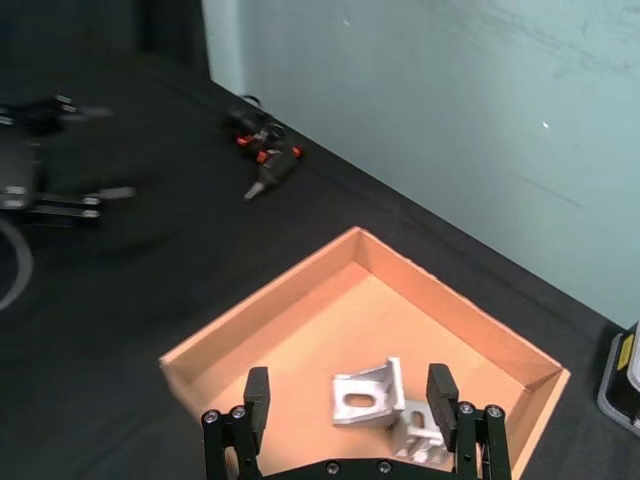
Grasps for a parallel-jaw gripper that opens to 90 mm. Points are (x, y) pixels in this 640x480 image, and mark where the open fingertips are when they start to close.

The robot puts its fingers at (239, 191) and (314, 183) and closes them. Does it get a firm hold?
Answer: No

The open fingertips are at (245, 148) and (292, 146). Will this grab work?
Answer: No

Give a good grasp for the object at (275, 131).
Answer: [[233, 149], [302, 145]]

